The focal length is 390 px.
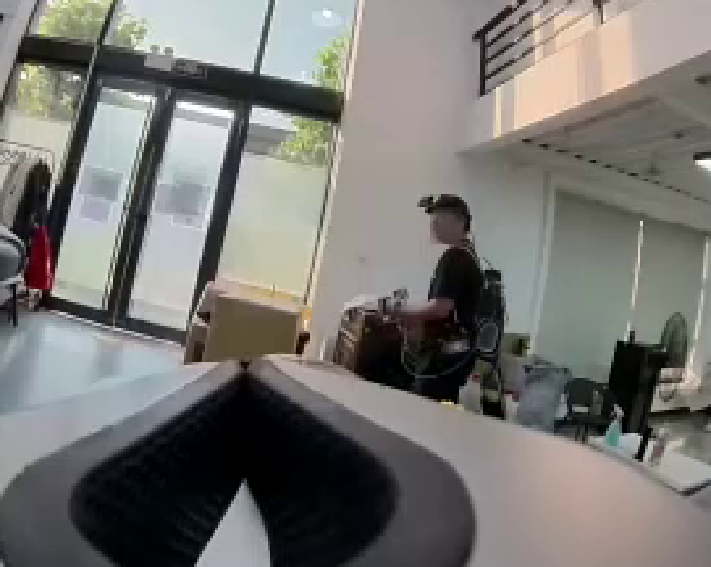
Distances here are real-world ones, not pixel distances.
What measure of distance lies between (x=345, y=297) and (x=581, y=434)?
289.2 cm

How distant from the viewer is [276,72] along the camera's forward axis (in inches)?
138.37

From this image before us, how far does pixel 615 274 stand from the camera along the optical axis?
4787 millimetres

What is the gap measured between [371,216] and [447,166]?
929 millimetres

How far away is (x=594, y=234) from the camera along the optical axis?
4.62 meters

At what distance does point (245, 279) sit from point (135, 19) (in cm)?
294.4

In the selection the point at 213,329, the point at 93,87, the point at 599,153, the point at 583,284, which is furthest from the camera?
the point at 583,284

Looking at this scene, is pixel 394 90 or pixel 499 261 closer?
pixel 394 90

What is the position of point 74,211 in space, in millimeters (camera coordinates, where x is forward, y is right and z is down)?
(3149, -2653, -573)

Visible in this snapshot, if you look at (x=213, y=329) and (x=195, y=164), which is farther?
(x=195, y=164)

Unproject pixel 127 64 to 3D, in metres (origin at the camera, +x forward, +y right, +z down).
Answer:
(3.006, -2.171, -2.070)

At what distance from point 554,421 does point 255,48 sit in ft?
15.67

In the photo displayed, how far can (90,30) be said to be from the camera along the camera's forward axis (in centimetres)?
286.7

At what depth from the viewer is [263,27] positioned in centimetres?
339.0

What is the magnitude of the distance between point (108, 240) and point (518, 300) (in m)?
4.15

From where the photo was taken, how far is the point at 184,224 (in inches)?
137.71

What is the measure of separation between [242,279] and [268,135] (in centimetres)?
142.9

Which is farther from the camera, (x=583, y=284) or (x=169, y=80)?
(x=583, y=284)

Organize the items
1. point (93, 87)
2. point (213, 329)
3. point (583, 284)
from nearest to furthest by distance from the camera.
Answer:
point (213, 329)
point (93, 87)
point (583, 284)

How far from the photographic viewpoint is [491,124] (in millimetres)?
3323

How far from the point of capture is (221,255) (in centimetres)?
362.6

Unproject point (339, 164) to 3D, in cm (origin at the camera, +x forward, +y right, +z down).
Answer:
(355.2, -11.9, -107.7)

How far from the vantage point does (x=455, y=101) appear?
149.20 inches
